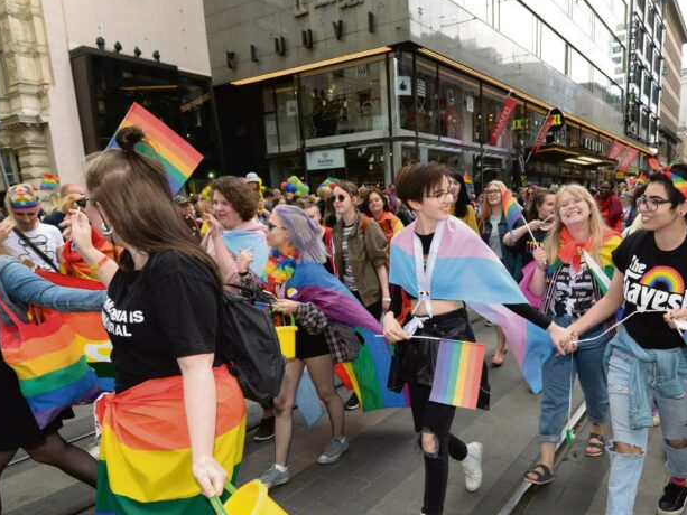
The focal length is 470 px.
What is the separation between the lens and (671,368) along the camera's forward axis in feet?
8.07

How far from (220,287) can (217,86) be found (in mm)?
21758

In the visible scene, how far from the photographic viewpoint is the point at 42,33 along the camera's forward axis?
16.0 meters

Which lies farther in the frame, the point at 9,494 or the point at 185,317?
the point at 9,494

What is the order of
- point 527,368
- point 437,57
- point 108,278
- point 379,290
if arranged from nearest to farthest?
point 108,278 < point 527,368 < point 379,290 < point 437,57

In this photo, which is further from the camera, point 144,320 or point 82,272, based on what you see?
point 82,272

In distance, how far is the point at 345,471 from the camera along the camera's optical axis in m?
3.55

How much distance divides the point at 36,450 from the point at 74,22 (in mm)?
18253

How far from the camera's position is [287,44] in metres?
18.8

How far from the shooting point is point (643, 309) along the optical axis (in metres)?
2.49

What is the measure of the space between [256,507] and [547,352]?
7.76 ft

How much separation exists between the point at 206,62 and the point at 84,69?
6.00 metres

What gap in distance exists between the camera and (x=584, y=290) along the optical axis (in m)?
3.14

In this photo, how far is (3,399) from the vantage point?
98.0 inches

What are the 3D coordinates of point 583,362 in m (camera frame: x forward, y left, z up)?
(3.16, -1.61, -0.70)

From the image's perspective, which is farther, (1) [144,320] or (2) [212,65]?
(2) [212,65]

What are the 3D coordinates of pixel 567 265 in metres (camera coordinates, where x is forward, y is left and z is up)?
(3.22, -1.54, -0.06)

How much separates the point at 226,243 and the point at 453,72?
17693 mm

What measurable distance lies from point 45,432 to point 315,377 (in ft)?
5.46

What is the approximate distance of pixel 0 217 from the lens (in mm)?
6943

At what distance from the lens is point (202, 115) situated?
67.1 ft

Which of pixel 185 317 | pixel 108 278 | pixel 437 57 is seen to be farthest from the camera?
pixel 437 57

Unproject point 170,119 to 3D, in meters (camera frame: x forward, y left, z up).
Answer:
(18.98, 6.84, 5.51)
